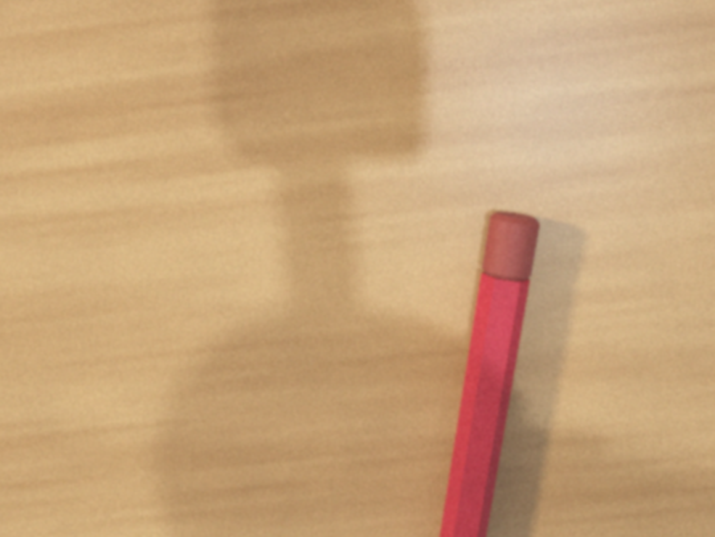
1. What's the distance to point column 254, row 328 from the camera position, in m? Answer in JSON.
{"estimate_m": 0.178}
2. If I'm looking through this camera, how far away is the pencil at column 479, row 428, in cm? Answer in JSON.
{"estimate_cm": 16.7}
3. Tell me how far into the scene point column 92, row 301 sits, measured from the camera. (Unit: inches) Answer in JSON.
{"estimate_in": 7.1}
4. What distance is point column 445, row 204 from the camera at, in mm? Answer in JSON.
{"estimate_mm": 168}
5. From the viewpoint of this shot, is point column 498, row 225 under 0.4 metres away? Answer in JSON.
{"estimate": true}
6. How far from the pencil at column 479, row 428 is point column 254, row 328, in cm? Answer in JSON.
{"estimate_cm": 5.3}
